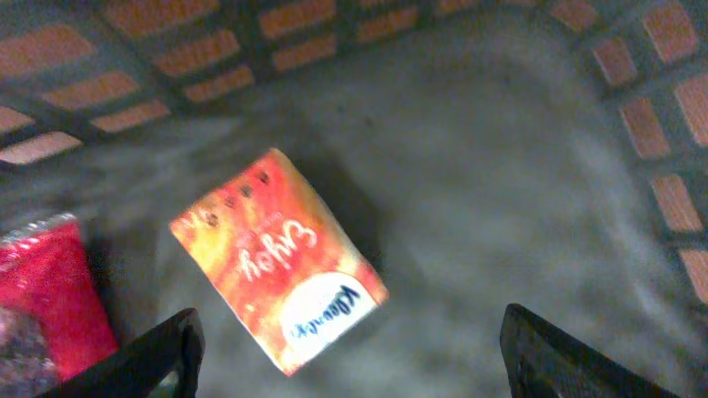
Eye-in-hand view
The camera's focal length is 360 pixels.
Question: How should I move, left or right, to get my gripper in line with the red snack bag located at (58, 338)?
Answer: left

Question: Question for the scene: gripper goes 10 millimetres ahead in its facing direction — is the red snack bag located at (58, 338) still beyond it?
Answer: yes

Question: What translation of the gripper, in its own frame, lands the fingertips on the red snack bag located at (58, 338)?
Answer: left: 109 millimetres, down: 32 millimetres and forward: 25 millimetres

